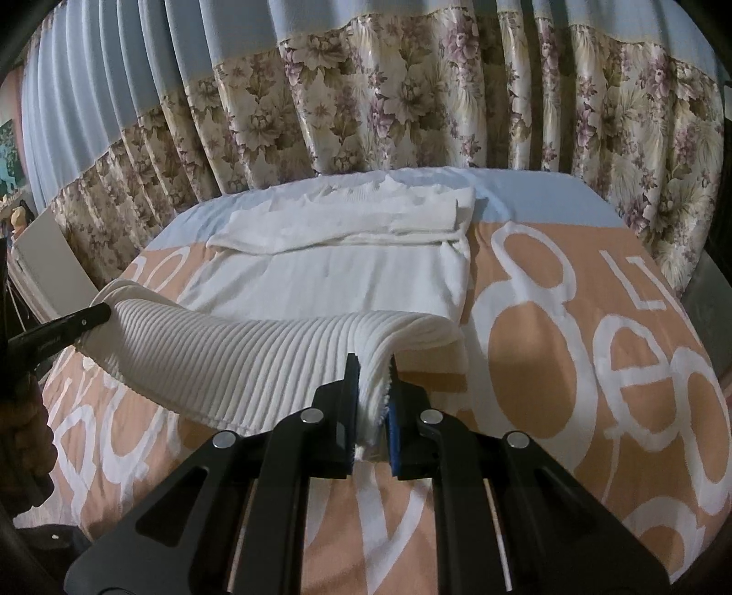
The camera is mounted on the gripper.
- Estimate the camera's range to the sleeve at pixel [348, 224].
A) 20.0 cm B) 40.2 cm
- B
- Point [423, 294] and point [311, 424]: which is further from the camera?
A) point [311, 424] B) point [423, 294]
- B
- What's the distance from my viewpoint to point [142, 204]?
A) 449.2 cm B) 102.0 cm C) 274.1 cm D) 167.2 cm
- B
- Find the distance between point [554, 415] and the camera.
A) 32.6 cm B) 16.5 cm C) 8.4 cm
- B
